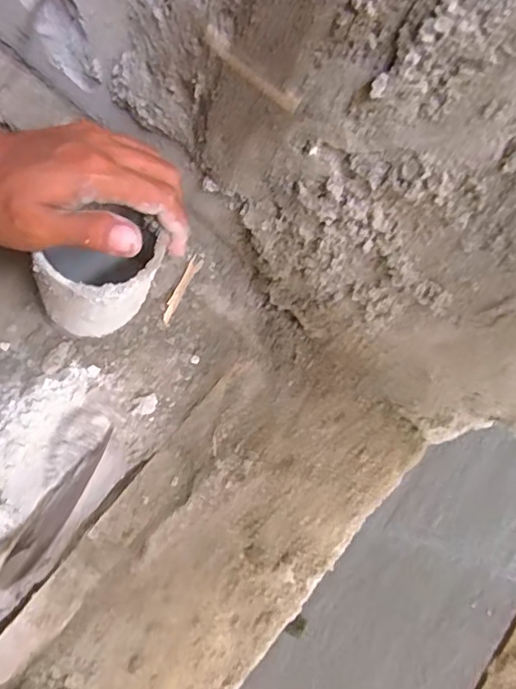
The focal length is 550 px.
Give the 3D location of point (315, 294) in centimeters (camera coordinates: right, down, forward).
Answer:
(4.2, -4.1, 43.8)

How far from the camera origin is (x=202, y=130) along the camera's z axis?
1.158ft

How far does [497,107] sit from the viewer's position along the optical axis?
232mm

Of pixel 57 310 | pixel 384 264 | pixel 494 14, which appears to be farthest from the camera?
pixel 57 310

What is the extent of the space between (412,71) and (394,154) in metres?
0.056

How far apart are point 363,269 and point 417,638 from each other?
1.915 m

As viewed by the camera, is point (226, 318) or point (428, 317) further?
point (226, 318)

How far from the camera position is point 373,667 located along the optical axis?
2023 mm

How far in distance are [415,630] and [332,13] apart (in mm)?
2114

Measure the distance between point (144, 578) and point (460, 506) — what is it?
1.936m

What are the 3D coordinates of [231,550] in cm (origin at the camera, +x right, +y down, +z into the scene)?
(-2.7, 17.7, 50.1)

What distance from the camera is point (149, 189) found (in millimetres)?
320

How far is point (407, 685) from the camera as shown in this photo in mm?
1894

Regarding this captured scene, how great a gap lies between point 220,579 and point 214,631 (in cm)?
4.1

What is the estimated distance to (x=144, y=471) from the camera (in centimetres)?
47.4

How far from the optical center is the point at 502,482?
2.071 metres

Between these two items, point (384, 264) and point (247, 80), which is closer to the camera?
point (247, 80)

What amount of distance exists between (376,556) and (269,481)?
1.973 metres

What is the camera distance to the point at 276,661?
229.0 centimetres

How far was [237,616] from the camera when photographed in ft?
1.633

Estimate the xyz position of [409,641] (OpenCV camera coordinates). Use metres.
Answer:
(0.470, 0.950, 1.984)

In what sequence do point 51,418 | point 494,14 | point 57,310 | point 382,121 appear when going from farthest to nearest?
point 51,418 → point 57,310 → point 382,121 → point 494,14

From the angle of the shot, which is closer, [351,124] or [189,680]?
[351,124]
